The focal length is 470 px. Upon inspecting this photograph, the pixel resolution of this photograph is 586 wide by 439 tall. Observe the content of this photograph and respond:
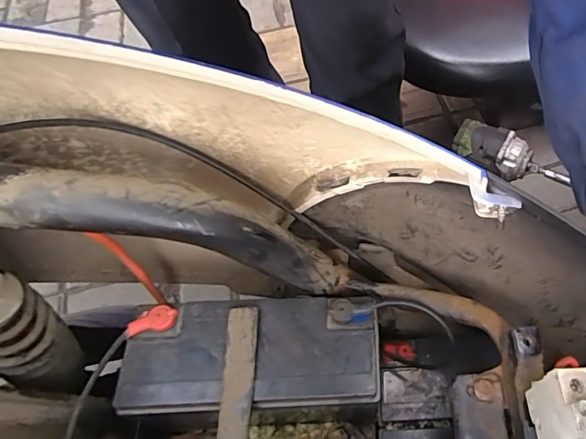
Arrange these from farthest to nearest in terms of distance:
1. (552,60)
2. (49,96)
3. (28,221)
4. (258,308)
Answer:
(258,308) → (49,96) → (28,221) → (552,60)

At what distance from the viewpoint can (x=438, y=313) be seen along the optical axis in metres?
0.33

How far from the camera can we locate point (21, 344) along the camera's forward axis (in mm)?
380

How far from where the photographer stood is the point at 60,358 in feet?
1.41

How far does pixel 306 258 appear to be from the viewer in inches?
13.25

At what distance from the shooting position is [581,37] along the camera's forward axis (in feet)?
0.59

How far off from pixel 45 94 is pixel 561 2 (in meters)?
0.29

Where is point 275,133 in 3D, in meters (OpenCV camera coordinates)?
(-0.008, -0.058, 0.322)

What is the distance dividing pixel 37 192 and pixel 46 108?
7.9 cm

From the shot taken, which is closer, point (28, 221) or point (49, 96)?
point (28, 221)

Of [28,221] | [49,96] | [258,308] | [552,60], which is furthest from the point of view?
[258,308]

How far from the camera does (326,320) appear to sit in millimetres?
346

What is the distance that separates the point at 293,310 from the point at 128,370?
0.378ft

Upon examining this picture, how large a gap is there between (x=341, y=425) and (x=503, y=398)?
168 mm

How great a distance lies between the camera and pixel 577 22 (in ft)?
0.59

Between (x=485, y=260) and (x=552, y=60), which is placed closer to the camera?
(x=552, y=60)

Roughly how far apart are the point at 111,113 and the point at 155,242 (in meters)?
0.17

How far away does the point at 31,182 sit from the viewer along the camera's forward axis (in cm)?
27.8

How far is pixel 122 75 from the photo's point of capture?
0.950ft

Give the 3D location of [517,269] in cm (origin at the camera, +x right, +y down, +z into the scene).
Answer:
(16.0, 3.6, 30.7)

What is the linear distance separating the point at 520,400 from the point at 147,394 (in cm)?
24.2

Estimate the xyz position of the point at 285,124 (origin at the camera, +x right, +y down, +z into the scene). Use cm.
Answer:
(-0.2, -6.1, 30.7)

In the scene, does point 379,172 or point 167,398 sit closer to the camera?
point 379,172
